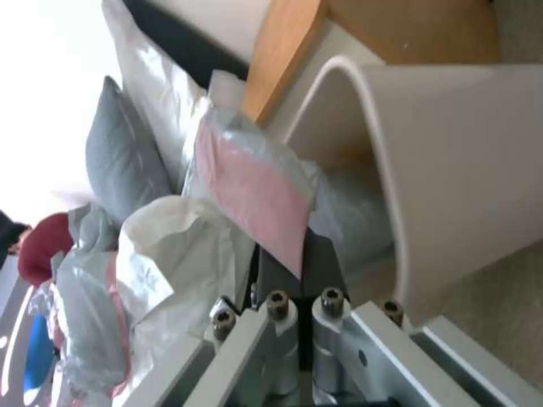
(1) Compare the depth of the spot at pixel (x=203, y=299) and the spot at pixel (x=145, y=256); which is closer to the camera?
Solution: the spot at pixel (x=145, y=256)
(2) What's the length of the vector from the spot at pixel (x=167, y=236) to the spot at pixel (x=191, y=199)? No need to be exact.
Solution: ~10 centimeters
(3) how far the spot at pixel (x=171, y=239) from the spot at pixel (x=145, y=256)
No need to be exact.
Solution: ~7 centimeters
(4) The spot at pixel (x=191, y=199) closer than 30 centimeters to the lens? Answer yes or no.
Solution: no
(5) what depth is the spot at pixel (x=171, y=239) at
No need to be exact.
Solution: ~55 centimeters
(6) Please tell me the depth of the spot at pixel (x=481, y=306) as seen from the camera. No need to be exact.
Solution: ~51 centimeters
